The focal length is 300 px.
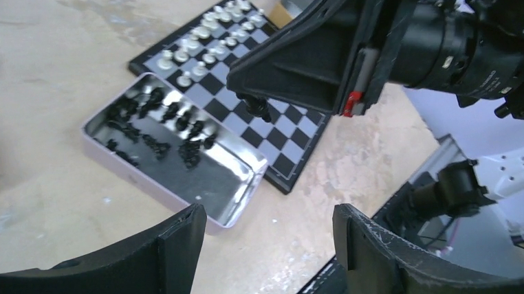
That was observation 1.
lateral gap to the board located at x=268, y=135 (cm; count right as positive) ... -2.4
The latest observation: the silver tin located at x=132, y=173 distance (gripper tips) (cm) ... 23.3
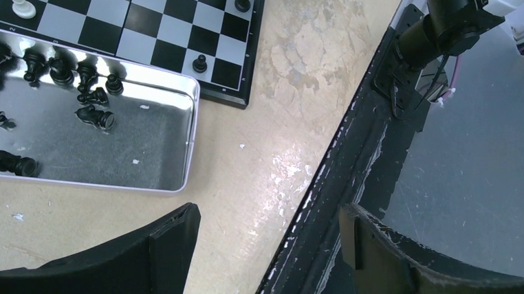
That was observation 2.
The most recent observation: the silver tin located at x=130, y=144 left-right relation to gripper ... left
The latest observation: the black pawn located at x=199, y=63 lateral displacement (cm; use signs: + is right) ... -8.6
